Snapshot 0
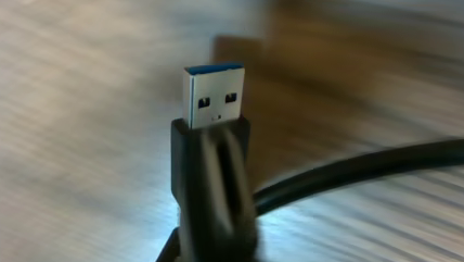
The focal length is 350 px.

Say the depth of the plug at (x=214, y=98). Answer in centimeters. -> Approximately 8.1 cm
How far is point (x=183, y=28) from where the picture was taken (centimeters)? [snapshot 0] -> Approximately 8.6 cm
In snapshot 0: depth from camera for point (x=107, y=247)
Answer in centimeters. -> Approximately 12.7 cm
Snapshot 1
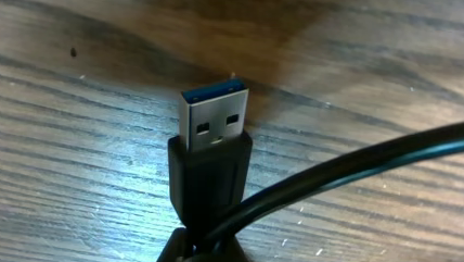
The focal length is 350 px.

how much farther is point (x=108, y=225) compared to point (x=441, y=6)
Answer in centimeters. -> Approximately 3.4 cm
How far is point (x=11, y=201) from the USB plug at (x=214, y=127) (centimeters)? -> Approximately 7.0 cm
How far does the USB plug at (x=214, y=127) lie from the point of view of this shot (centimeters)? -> Approximately 7.8 cm
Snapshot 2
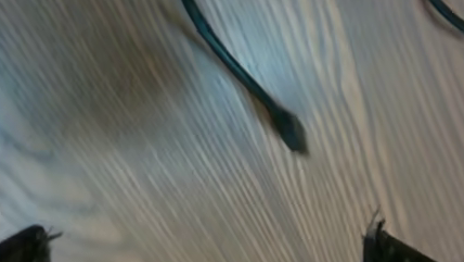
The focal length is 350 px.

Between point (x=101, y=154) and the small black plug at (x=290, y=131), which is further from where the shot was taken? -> The small black plug at (x=290, y=131)
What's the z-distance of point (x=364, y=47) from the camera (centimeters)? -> Approximately 19.8 cm
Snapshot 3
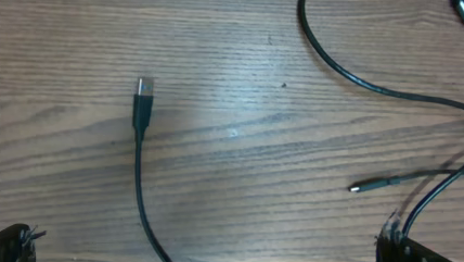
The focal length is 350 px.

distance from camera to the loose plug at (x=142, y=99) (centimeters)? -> Approximately 28.2 cm
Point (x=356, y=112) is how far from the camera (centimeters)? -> Approximately 30.2 cm
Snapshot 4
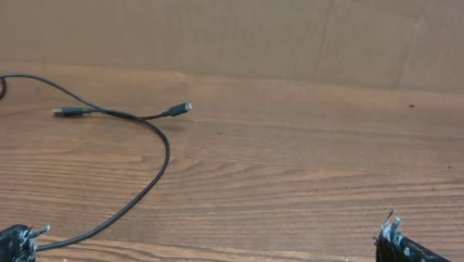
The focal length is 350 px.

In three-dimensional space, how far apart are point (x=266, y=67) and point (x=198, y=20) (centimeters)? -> Approximately 14.0 cm
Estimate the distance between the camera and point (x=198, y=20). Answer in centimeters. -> Approximately 57.1 cm
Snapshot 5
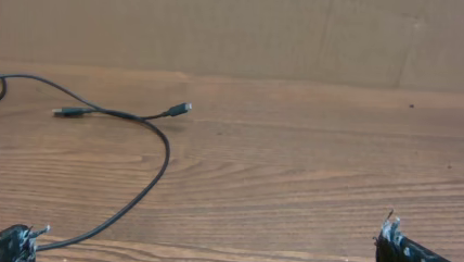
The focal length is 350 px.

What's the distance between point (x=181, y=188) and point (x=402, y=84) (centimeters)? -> Approximately 46.7 cm
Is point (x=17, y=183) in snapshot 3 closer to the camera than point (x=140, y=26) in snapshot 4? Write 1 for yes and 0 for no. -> 1
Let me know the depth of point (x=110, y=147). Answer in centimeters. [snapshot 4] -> Approximately 40.7 cm
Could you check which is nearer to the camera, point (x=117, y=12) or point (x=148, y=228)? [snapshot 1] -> Point (x=117, y=12)
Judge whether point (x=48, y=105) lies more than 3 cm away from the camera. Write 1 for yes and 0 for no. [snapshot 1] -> 1
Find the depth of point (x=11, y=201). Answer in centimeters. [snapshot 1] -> Approximately 10.2 cm
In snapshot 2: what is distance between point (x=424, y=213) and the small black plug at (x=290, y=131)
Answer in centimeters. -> Approximately 13.5 cm
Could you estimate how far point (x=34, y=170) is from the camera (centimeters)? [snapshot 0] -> Approximately 11.7 cm
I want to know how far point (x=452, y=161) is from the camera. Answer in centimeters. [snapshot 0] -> Approximately 9.0 cm
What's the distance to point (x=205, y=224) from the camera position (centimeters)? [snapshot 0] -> Approximately 7.8 cm
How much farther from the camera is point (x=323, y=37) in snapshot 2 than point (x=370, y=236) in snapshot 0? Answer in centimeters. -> 8.5 cm
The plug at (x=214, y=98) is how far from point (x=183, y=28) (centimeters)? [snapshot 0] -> Approximately 2.0 cm
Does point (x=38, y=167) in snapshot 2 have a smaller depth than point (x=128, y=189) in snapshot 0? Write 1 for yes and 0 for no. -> 0
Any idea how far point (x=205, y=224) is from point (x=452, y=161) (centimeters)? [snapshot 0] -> Approximately 6.3 cm
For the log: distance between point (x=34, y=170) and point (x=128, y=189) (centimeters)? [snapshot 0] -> Approximately 3.5 cm
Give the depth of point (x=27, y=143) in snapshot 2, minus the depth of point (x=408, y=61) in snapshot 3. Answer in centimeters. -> -14.1 cm
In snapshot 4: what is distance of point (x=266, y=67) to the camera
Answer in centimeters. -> Approximately 61.3 cm
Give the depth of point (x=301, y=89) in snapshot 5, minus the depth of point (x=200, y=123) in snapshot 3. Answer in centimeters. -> 30.4 cm
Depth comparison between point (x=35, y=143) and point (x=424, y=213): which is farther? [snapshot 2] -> Point (x=424, y=213)
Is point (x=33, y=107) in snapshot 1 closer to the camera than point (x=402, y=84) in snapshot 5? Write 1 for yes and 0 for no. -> 1
